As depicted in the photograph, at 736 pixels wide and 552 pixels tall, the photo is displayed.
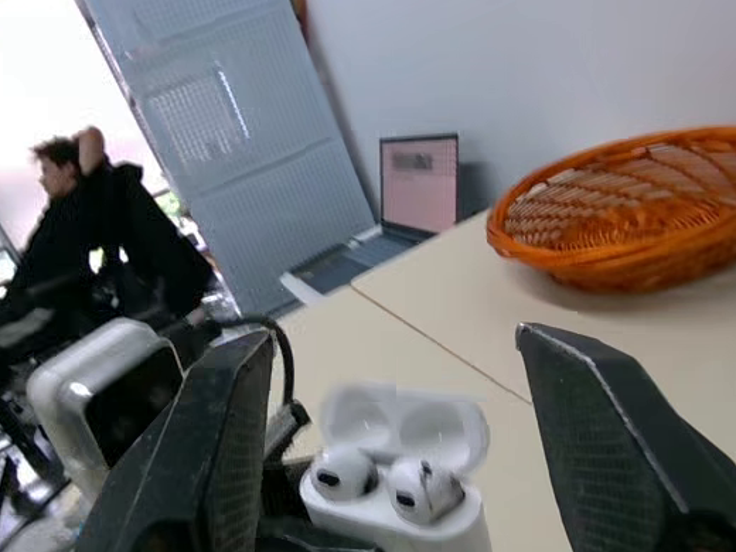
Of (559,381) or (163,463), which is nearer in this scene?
(163,463)

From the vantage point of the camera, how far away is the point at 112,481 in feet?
0.209

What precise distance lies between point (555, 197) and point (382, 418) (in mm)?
582

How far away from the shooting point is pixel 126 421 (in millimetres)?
196

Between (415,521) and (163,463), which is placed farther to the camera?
(415,521)

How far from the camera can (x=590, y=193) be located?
26.78 inches

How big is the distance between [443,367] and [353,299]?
0.241 meters

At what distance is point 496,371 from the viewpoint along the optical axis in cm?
48.7

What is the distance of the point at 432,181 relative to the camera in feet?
3.880

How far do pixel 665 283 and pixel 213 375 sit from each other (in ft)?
1.680

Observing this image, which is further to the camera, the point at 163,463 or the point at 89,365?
the point at 89,365

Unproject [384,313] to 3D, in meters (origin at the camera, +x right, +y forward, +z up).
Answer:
(0.020, 0.665, -0.045)

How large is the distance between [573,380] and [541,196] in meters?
0.645

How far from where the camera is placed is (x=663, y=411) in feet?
0.223

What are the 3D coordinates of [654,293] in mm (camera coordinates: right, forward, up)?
(262, 505, -16)

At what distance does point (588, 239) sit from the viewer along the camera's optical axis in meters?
0.635

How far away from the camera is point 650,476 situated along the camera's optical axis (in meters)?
0.062
